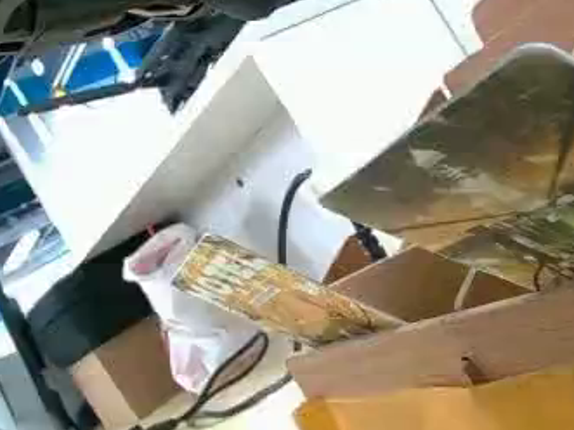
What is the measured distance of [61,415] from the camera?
1.06 meters

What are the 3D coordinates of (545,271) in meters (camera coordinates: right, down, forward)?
(0.043, 0.009, 0.119)

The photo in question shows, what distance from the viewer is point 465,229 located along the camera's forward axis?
0.11 metres

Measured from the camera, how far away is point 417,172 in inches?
3.96

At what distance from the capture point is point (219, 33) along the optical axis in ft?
2.05

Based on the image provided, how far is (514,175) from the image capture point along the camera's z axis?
0.314 feet

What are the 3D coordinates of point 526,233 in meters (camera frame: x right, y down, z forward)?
(0.036, 0.003, 0.109)

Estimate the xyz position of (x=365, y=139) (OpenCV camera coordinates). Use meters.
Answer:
(0.056, -0.053, 0.520)

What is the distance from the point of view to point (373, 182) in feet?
0.35

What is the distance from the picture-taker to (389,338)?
6.69 inches

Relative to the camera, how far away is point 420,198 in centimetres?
10.7

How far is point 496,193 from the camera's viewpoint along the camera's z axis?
0.330 ft
